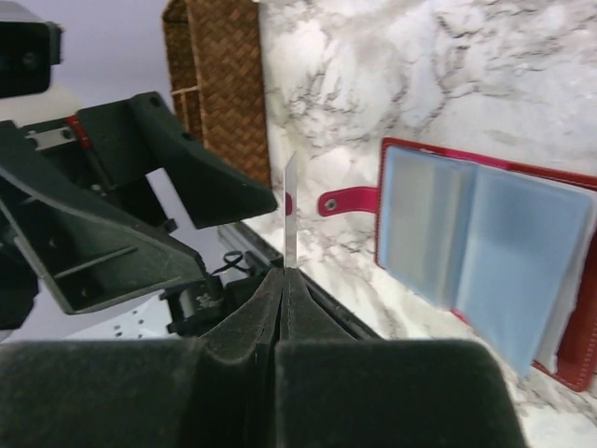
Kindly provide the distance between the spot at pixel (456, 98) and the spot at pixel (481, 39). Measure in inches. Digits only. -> 1.2
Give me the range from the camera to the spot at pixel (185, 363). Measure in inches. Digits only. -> 1.3
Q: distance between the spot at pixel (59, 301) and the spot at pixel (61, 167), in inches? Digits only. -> 3.1
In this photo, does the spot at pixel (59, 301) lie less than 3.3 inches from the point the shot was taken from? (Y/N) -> N.
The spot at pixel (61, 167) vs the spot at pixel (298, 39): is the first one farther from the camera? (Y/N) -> N.
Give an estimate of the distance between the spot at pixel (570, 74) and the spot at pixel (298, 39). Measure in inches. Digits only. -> 10.0
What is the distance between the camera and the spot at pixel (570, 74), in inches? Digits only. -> 6.2
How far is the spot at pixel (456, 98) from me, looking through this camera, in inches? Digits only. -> 8.2
